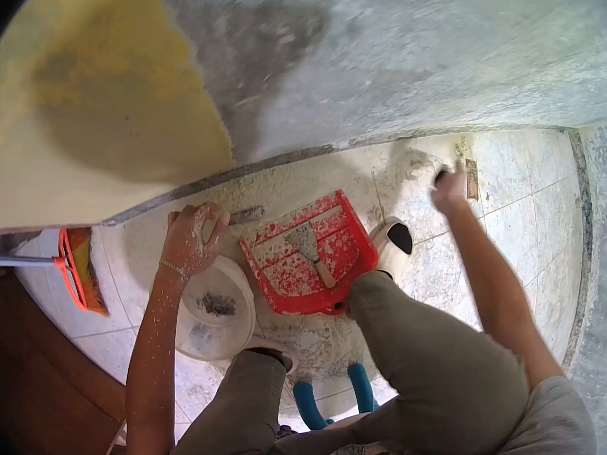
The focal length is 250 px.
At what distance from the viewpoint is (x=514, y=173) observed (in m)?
0.681

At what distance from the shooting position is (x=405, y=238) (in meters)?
0.602

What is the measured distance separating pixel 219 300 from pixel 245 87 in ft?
1.550

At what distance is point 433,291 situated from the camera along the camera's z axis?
65.4 cm

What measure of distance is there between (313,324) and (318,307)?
119 millimetres

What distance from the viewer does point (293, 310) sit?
52.0 cm

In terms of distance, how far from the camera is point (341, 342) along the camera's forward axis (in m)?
0.626

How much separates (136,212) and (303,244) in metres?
0.424

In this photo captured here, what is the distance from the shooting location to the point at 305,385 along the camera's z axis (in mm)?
612

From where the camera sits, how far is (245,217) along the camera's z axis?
1.836 ft

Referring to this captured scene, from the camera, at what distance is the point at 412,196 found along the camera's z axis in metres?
0.628

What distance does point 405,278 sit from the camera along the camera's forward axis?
644 mm

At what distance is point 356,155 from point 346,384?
0.666 meters

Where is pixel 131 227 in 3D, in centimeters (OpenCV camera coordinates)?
(-45.6, -0.2, 52.9)

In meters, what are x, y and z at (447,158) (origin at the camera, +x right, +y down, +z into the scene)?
(0.433, -0.212, 0.634)

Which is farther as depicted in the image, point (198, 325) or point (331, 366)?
point (331, 366)

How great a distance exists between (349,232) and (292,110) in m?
0.398

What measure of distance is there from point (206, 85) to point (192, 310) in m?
0.511

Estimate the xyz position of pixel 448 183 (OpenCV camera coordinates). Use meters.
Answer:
(0.307, -0.097, 0.451)
